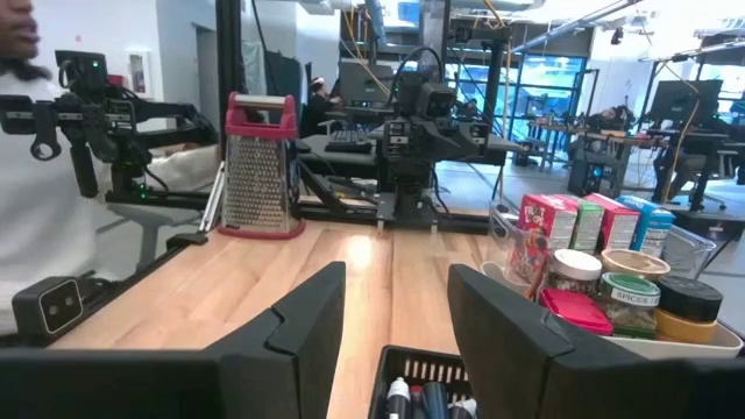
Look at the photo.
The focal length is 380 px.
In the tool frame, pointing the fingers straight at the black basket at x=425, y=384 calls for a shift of 0.03 m right and 0.18 m down.
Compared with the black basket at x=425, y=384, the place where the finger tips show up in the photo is higher.
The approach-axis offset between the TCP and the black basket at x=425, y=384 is 0.13 m.
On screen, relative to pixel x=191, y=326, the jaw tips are higher.
